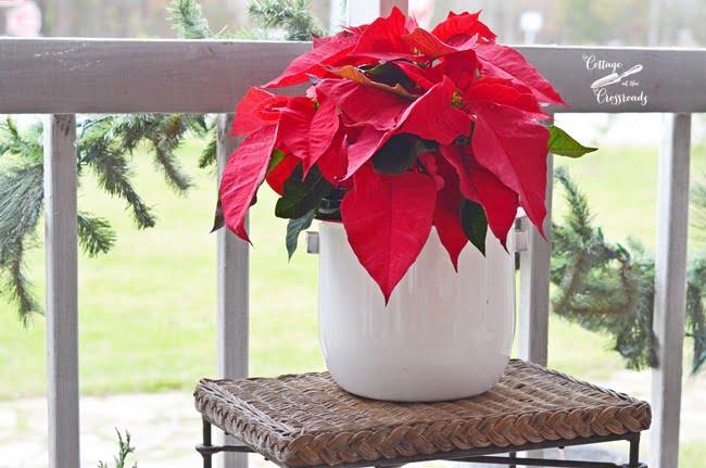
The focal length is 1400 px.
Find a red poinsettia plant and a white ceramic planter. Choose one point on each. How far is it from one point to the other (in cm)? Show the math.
Red poinsettia plant: pixel (399, 142), depth ≈ 142.6 cm
White ceramic planter: pixel (416, 323), depth ≈ 148.6 cm
Gap across the image ≈ 18.8 cm
Depth gap = 148.6 - 142.6 = 6.0 cm
Straight-line distance = √(gap across the image² + depth gap²) = √(18.8² + 6.0²) = 19.7 cm
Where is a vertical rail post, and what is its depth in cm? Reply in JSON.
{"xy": [536, 282], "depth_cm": 187.7}
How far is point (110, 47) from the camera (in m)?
1.663
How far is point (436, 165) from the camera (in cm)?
144.8
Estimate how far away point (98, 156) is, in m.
1.775
